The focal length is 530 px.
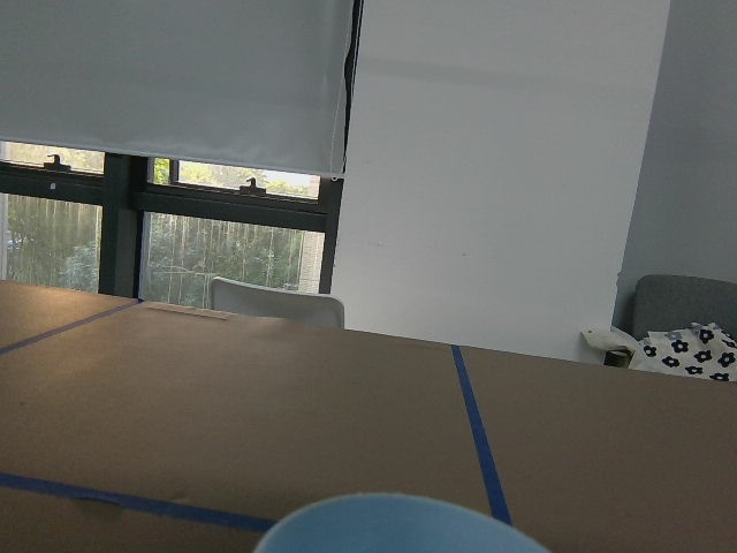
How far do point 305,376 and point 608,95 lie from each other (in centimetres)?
153.7

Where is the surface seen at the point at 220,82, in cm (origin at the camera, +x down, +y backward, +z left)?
(-69.6, -192.4, 53.7)

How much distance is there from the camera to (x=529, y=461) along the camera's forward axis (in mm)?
367

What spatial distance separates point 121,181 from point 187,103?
1.344 feet

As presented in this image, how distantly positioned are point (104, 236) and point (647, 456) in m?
2.11

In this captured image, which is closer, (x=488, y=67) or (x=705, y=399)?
(x=705, y=399)

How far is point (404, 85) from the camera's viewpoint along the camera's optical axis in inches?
65.74

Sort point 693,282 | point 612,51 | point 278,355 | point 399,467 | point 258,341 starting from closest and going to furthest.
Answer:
point 399,467
point 278,355
point 258,341
point 612,51
point 693,282

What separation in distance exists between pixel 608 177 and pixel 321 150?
3.162 ft

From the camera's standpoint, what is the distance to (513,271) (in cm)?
170.8

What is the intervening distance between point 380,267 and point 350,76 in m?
0.69

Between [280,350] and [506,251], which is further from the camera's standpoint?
[506,251]

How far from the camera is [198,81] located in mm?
1929

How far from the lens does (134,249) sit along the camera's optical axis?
2155mm

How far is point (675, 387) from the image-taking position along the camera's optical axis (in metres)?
0.58

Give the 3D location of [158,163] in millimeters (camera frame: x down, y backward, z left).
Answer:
(-454, -2159, 855)

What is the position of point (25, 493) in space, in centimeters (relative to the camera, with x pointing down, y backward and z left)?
(10.9, -26.3, 17.1)

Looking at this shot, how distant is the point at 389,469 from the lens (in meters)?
0.33

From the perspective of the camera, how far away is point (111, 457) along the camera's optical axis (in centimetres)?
30.5

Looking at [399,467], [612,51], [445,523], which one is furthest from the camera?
[612,51]

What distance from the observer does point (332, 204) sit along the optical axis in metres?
2.00

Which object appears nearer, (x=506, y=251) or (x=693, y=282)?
(x=506, y=251)

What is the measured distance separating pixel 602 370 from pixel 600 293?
1.18 metres
